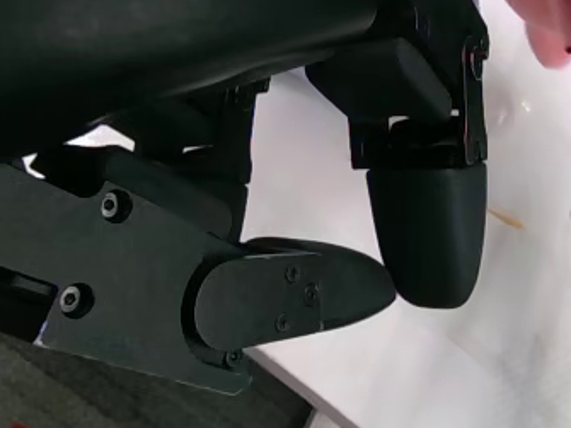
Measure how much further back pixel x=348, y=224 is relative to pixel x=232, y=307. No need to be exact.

9 inches

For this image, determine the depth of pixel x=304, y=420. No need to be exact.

41 inches

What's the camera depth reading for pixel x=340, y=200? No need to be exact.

14 inches

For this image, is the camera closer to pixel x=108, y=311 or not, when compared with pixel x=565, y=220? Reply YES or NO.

YES

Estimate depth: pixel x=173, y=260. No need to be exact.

4 inches

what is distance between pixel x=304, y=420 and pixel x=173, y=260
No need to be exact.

39 inches

